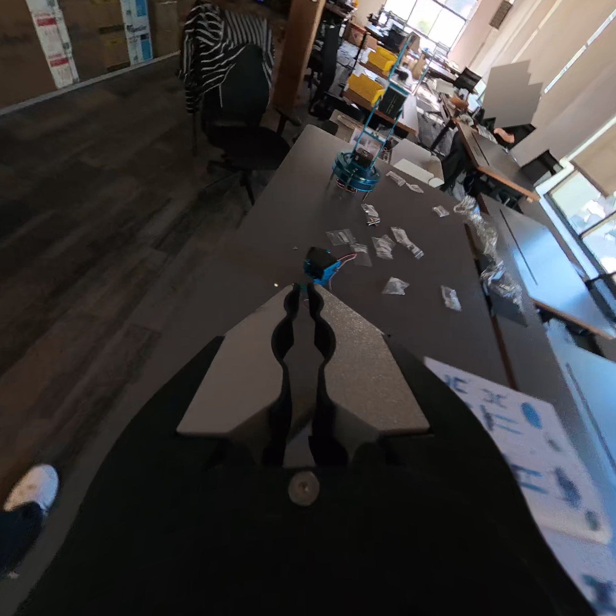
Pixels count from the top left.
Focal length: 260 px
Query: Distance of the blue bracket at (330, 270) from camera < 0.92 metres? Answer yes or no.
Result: yes
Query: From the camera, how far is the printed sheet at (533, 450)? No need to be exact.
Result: ~0.41 metres
